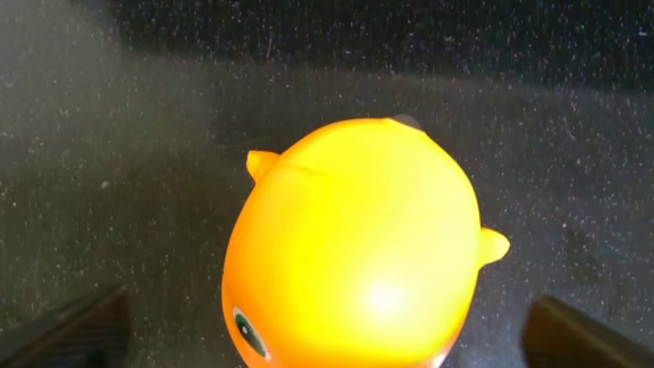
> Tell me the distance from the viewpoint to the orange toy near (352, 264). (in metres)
It's 0.082 m away.
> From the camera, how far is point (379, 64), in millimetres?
Maybe 246 mm.
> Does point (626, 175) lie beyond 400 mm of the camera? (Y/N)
N
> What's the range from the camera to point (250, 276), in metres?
0.086 m from the camera.
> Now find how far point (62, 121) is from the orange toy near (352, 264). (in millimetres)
Roughly 238 mm.
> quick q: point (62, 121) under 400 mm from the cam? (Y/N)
Y
